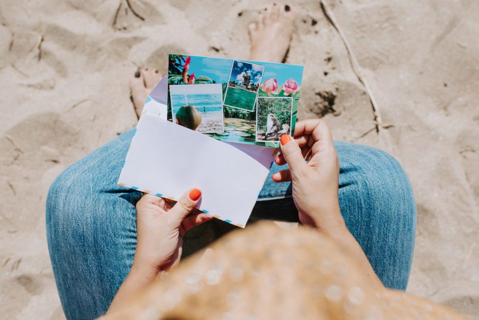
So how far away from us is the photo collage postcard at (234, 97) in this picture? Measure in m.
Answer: That's 0.376 m.
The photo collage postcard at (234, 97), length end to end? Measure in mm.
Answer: Probably 143 mm.
